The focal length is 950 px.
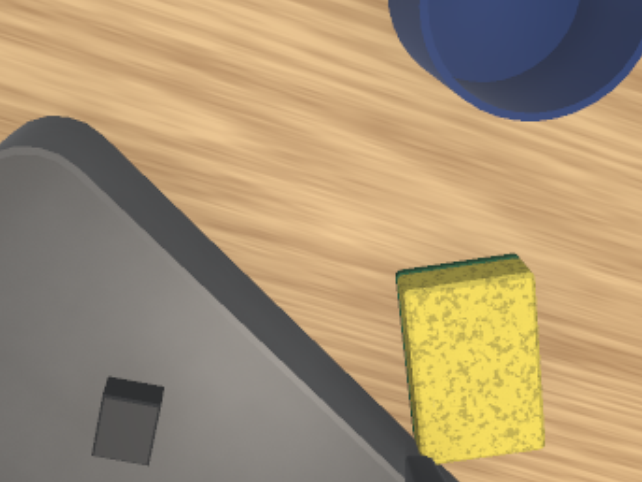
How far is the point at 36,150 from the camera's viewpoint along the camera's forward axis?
1.124 feet

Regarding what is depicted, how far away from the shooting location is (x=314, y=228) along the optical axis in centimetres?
42.4

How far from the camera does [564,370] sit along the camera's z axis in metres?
0.455

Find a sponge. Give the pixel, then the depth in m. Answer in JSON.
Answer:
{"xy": [473, 357], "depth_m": 0.418}

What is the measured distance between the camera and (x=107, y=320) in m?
0.426

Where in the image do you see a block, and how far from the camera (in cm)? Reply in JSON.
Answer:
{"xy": [127, 421], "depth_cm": 42.1}

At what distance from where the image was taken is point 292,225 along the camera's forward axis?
422 mm

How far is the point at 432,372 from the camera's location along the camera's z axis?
0.419m

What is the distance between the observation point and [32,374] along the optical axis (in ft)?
1.417
